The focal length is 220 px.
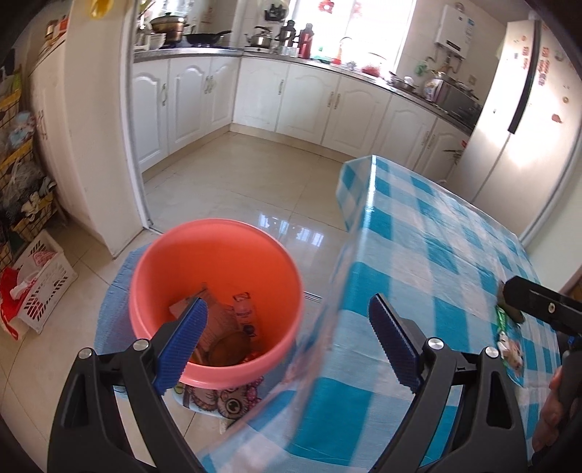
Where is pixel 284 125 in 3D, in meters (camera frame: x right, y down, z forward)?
(-0.028, -0.943, 1.717)

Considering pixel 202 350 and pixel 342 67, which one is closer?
pixel 202 350

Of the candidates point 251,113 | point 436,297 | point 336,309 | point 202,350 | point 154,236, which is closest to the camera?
point 336,309

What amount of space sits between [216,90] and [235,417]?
1.832 metres

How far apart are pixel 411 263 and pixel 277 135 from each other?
1.835 m

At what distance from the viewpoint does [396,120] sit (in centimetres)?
140.6

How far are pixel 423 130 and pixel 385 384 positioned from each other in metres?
1.857

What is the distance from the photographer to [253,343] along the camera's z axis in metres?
0.375

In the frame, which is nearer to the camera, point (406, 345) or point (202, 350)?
point (406, 345)

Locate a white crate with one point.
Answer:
(40, 291)

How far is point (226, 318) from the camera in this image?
393 mm

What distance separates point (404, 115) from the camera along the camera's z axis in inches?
53.48

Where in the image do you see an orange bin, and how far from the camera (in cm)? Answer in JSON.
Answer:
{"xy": [221, 296], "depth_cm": 41.0}

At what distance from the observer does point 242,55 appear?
135.7 centimetres

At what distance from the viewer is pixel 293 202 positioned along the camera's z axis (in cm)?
126.9

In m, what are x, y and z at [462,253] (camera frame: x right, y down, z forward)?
(0.268, 0.025, 0.266)

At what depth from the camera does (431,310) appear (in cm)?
17.8

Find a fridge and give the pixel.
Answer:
(509, 120)

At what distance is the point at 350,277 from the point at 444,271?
143 millimetres

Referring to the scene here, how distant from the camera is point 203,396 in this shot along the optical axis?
32.2 centimetres
